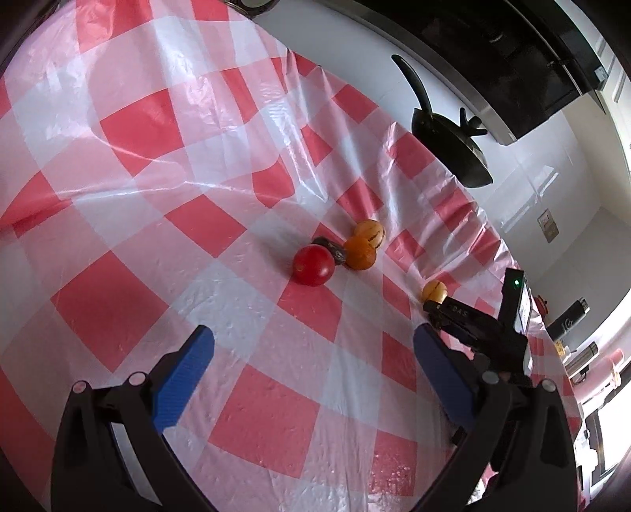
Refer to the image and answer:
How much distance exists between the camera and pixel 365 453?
0.421ft

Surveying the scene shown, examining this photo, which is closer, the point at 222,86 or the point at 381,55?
the point at 222,86

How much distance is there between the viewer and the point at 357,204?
35.4 cm

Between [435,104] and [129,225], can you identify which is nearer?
[129,225]

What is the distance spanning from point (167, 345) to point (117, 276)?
0.052m

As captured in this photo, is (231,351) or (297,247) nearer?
(231,351)

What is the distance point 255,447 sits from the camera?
3.85 inches

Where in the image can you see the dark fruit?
(333, 250)

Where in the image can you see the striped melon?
(370, 232)

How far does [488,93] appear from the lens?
1.719 feet

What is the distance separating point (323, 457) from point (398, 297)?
24.4cm

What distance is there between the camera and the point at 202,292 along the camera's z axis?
0.145m

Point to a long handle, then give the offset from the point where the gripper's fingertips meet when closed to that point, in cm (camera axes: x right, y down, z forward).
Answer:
(417, 84), offset (20.7, -39.0, 23.5)

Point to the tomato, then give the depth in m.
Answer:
(314, 265), 0.200 m

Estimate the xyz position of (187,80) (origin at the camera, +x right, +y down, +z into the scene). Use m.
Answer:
(-0.091, -0.129, 0.121)

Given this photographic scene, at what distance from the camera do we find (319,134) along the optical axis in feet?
1.048

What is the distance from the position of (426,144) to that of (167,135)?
58.7 centimetres

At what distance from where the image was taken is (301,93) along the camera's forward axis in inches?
11.55

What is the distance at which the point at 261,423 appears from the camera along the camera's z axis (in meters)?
0.110

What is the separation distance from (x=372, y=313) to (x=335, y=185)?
0.193m

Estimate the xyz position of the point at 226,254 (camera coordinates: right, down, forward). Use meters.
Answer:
(-0.068, -0.004, 0.180)
